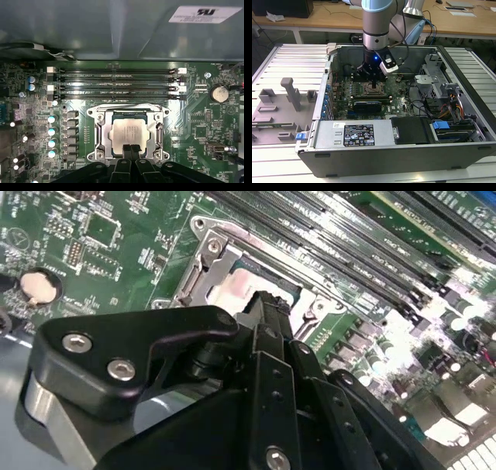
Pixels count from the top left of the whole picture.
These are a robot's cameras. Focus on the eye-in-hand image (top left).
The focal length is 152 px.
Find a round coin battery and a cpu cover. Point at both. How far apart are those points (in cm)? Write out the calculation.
Round coin battery: at (218, 93), depth ~ 18.5 cm
Cpu cover: at (103, 131), depth ~ 18.1 cm
Difference in the image plane ~ 14.9 cm
Depth difference = 18.5 - 18.1 = 0.4 cm
Total distance = sqrt(difference in the image plane**2 + depth difference**2) = sqrt(14.9**2 + 0.4**2) = 14.9 cm
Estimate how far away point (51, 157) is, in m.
0.176
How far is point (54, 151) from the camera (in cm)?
17.8
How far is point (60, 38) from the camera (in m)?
0.121
